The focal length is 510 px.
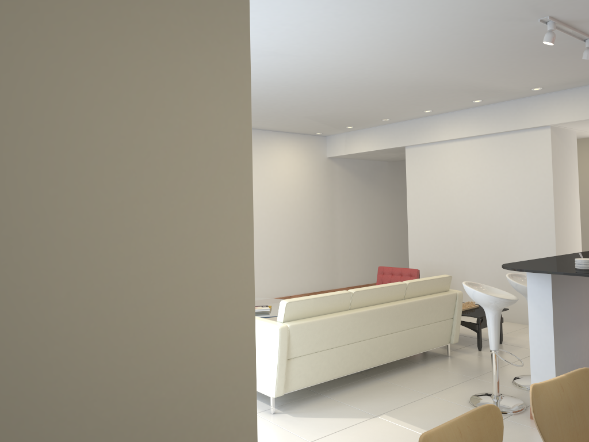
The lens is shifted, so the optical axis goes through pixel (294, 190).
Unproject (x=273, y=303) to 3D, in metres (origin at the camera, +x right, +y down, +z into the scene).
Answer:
(-0.29, 1.56, 7.05)

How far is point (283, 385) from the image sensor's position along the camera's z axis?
415 cm

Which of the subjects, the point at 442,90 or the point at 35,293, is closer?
the point at 35,293

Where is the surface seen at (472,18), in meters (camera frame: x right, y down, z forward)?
(1.45, -1.40, 4.14)

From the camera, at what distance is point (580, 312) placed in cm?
416

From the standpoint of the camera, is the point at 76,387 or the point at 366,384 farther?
the point at 366,384

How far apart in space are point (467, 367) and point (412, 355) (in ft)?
1.95

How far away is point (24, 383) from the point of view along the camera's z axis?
1569 millimetres

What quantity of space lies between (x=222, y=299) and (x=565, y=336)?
3166 millimetres

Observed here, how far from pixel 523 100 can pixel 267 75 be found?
3807 mm

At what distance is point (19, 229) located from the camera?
1.58m

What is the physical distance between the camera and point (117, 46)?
1.80 m

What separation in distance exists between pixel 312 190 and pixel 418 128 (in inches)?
98.7

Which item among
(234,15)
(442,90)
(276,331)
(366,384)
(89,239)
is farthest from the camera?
(442,90)

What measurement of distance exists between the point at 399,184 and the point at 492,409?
9.96 metres

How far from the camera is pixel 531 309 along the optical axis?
3992mm

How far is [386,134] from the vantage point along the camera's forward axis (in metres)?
9.12

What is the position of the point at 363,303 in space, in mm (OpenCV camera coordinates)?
(649, 1063, 4806)

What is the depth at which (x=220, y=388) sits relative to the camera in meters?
2.00

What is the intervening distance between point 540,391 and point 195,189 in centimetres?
171

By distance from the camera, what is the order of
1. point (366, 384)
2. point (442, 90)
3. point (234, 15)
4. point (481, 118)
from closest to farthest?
point (234, 15) → point (366, 384) → point (442, 90) → point (481, 118)

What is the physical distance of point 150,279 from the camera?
184 centimetres

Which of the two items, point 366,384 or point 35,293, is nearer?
point 35,293
